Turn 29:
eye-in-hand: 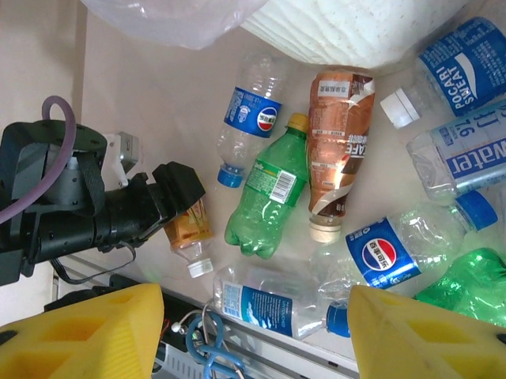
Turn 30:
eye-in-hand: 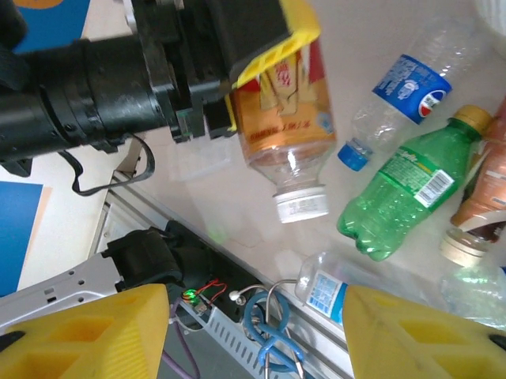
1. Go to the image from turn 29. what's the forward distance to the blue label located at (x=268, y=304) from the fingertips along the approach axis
16 cm
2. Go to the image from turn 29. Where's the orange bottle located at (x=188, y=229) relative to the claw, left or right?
left
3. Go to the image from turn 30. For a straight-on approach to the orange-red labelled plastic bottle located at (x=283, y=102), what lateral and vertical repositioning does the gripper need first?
right: 1 cm, up: 4 cm
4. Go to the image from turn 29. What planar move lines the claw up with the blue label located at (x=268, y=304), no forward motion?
right: 2 cm, down: 18 cm
